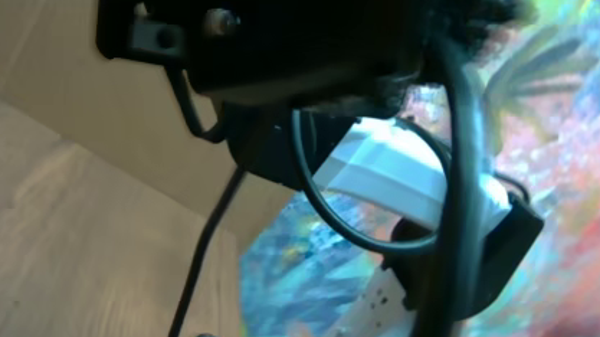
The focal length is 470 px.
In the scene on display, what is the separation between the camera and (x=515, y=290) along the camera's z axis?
131.3 centimetres

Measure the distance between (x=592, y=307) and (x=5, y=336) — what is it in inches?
59.11

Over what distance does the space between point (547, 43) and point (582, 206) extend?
1.526 ft

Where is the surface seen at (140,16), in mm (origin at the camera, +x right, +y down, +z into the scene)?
(-47, -45, 139)

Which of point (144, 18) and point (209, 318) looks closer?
point (144, 18)

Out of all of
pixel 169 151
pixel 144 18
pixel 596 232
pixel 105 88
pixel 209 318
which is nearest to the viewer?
pixel 144 18

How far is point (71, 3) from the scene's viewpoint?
2.655ft

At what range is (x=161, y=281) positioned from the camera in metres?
0.775

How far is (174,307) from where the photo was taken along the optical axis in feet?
2.450

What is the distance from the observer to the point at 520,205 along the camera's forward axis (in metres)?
0.369

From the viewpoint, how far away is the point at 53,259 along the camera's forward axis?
0.652 metres

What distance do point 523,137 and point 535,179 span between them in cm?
13.1

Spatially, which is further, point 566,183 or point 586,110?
point 566,183

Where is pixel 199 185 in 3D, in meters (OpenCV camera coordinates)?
(-0.216, 0.036, 0.995)

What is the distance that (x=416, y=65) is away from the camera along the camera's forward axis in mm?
84

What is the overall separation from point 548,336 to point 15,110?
5.066 feet

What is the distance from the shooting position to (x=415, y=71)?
0.281 feet

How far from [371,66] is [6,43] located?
0.934m

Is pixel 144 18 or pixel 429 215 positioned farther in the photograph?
pixel 429 215

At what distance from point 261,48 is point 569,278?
4.853 ft

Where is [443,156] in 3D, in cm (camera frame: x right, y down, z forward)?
(10.1, -0.8, 33.5)

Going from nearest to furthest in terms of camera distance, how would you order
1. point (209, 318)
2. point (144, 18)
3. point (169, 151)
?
point (144, 18), point (209, 318), point (169, 151)

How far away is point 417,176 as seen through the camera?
0.329 metres
